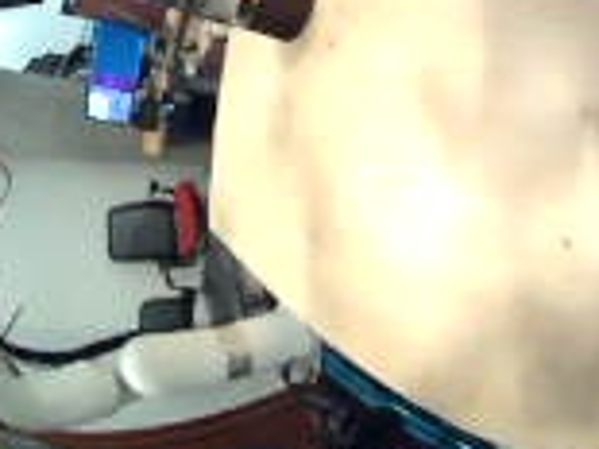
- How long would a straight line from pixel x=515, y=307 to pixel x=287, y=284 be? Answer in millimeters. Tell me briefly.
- Looks like 352 mm.
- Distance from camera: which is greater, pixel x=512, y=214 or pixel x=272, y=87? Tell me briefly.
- Pixel x=272, y=87 is further away.
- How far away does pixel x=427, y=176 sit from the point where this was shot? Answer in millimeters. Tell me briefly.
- I'd estimate 258 mm.
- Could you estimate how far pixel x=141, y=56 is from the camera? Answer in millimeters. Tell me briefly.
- Depth: 1630 mm.
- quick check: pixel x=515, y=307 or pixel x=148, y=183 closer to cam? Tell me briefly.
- Pixel x=515, y=307 is in front.
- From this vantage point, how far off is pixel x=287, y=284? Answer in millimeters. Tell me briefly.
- Approximately 504 mm.
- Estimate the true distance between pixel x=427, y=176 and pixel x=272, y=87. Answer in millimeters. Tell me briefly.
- About 349 mm, straight-line.
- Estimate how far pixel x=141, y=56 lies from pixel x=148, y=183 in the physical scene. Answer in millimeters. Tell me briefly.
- Looks like 1213 mm.
